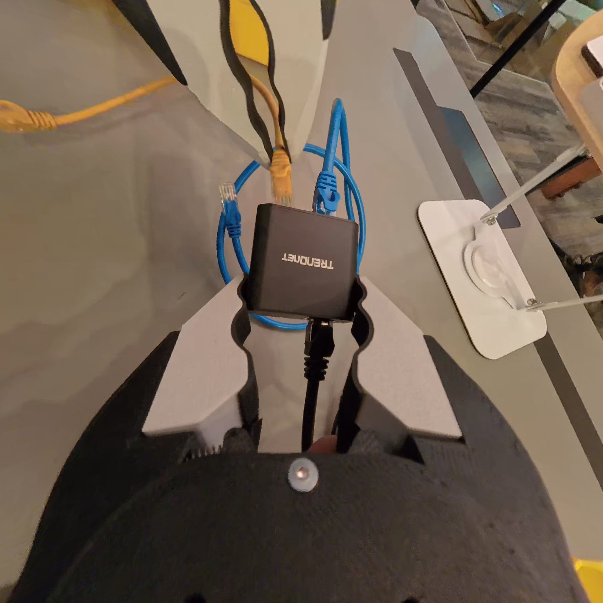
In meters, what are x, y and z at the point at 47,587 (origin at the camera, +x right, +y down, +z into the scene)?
(-0.040, 0.045, 0.040)

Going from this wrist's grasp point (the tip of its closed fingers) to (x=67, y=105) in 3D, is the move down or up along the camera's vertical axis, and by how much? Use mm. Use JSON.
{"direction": "up", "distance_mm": 158}

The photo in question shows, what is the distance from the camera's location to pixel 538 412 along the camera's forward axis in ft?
1.04

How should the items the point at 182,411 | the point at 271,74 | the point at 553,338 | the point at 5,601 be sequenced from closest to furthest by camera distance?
1. the point at 182,411
2. the point at 271,74
3. the point at 5,601
4. the point at 553,338

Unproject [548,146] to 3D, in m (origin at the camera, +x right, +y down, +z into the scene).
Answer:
(2.364, -1.485, 2.424)

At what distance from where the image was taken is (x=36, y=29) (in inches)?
9.22

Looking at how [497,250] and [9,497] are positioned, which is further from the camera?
[497,250]

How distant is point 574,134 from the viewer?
279.5 cm

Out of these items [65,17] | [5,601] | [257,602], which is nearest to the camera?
[257,602]

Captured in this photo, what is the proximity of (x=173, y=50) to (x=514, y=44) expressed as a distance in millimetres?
1946

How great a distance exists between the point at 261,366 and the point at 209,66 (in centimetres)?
18.9

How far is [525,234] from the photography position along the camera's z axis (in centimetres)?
43.6

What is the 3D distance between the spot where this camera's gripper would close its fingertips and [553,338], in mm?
439

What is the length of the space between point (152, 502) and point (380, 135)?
0.46 m

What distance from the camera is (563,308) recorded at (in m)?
0.41

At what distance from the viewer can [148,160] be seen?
0.24 metres

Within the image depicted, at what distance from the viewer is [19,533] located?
14.1 centimetres

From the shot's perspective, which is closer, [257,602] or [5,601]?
[257,602]

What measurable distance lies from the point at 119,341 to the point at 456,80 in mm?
749

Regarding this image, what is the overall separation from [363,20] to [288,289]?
2.070ft

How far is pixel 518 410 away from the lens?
305mm

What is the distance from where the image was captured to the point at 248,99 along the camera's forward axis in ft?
0.39

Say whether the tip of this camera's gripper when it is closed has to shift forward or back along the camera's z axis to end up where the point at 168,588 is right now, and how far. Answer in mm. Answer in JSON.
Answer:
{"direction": "back", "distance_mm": 116}

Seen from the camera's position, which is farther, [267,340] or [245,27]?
[245,27]

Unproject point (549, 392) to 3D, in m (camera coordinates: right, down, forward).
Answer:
(0.329, 0.120, 0.335)

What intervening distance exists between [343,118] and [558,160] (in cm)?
25.1

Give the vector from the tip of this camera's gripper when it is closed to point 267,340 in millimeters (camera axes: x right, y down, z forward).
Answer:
(-30, 50, 71)
